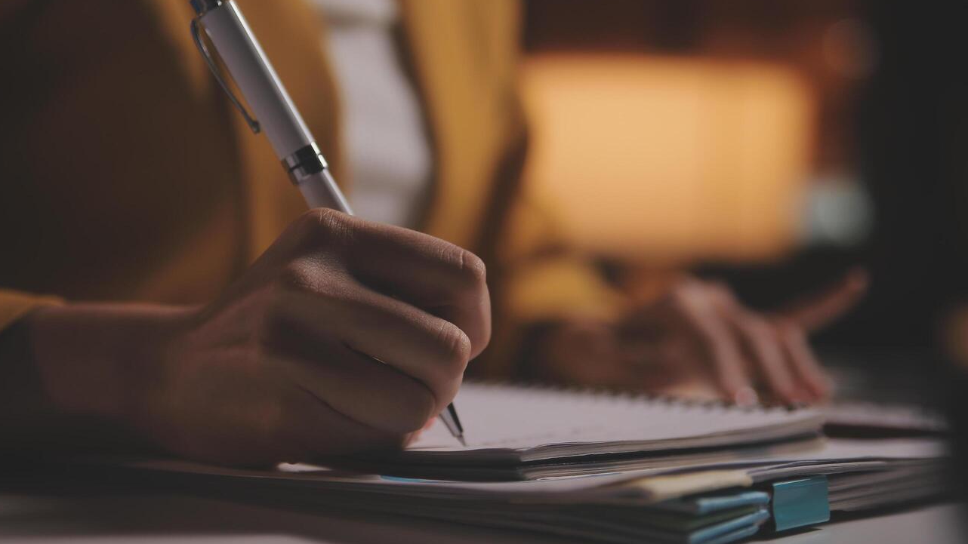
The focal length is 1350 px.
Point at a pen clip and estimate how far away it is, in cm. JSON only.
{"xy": [219, 77], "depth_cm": 41.7}
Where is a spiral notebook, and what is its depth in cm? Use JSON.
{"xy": [588, 433], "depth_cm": 37.8}
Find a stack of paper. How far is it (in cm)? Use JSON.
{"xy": [606, 468], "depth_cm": 35.3}
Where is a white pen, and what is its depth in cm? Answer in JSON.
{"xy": [270, 108], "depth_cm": 38.9}
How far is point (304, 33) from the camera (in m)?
0.568
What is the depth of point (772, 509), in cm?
34.1
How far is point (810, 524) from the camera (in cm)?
35.1
